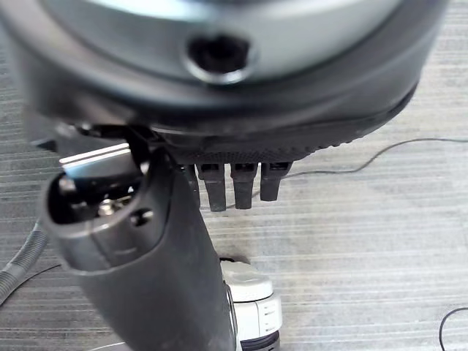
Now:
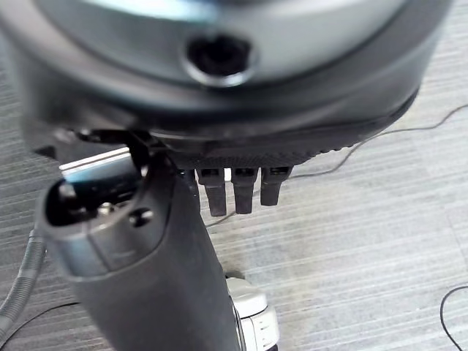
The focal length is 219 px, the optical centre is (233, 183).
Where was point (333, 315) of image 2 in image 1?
[331, 313]
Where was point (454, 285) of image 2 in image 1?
[458, 304]
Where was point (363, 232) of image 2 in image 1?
[375, 238]
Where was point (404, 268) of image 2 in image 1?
[410, 279]
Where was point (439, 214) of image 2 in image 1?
[456, 231]
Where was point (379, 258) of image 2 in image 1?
[388, 266]
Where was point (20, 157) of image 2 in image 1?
hidden
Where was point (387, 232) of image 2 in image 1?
[401, 241]
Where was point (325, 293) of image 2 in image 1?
[327, 291]
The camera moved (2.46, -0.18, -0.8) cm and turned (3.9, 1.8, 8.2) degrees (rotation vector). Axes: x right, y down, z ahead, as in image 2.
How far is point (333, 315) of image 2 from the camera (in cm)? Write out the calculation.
Match in image 1: (331, 313)
Lens distortion: small
Corrected for the turn = (331, 313) rotated by (-3.9, -1.8, -8.2) degrees = (346, 316)
Parallax in x = 346 − 333 = 13 px
Pixels from centre = 346 − 233 = 113 px
Depth = (focal length × move right − pixels from centre × move ahead) / parallax = (219 × 2.46 − 113 × (-0.8)) / 13 = (538.74 − (-90.4)) / 13 = 629.14 / 13 = 48.4 cm
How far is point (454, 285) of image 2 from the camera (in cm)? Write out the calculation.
Match in image 1: (458, 304)
Lens distortion: too large to triangulate
Depth ≈ 48.8 cm
